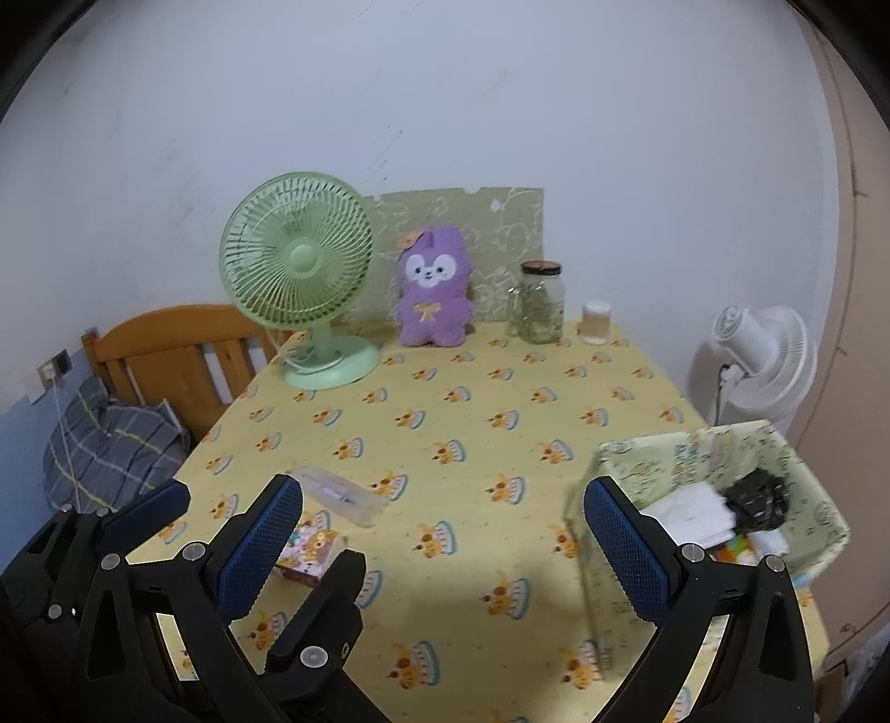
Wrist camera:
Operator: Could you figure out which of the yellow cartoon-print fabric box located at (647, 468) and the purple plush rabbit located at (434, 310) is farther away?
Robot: The purple plush rabbit.
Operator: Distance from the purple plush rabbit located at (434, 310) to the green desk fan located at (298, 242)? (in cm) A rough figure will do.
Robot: 28cm.
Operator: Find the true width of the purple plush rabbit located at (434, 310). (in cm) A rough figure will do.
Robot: 12cm.
